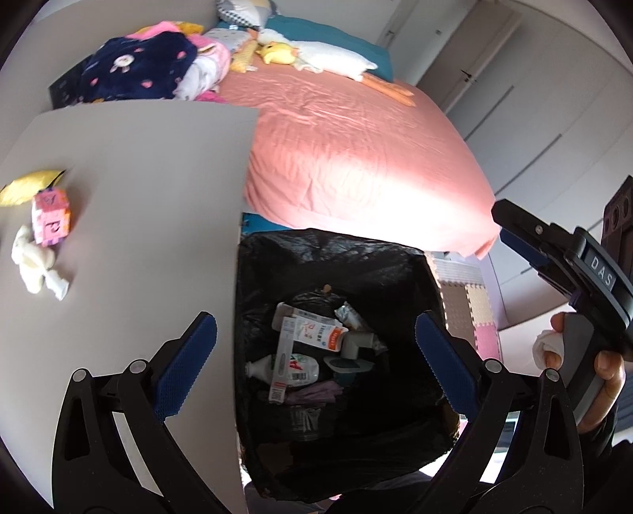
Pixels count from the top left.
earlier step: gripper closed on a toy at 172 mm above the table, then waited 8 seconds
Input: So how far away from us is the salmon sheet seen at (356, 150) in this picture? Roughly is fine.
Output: 851 millimeters.
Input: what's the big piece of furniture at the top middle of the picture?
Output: a bed
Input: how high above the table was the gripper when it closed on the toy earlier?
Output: it was 172 mm above the table.
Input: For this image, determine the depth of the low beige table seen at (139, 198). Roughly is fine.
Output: 191 millimeters.
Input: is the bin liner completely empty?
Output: no, there's stuff in it
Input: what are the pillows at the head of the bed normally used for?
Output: they're for resting your head on while sleeping.
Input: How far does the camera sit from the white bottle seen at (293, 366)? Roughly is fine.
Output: 418 millimeters.
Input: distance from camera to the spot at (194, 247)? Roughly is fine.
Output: 195 millimeters.
